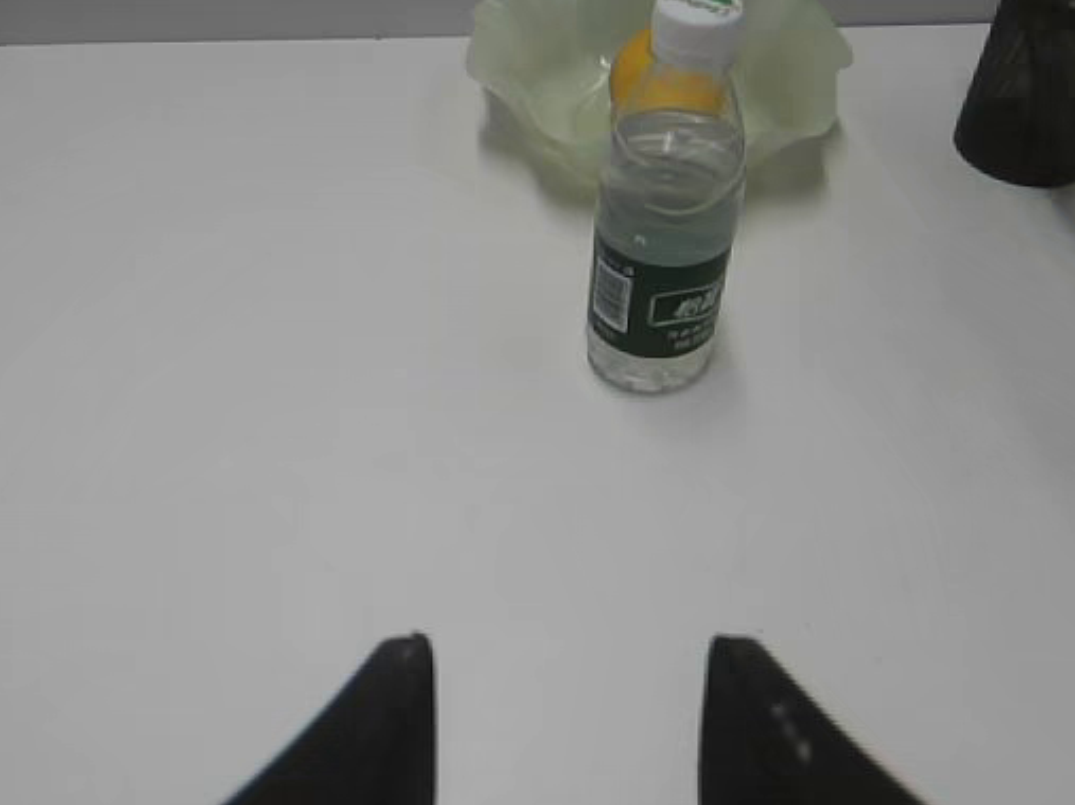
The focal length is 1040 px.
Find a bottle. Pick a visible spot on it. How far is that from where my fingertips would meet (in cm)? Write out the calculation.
Where the fingertips would meet: at (566, 740), depth: about 12.0 cm
Bottle: at (673, 183), depth: about 39.3 cm
Forward = object depth - fingertip depth = 39.3 - 12.0 = 27.3 cm
Right of the fingertips: about 4.6 cm
Down from the fingertips: about -13.0 cm
Distance = sqrt(forward^2 + right^2 + down^2) = sqrt(27.3^2 + 4.6^2 + (-13.0)^2) = 30.6 cm
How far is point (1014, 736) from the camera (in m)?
0.37
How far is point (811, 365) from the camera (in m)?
0.49
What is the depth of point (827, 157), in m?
0.60
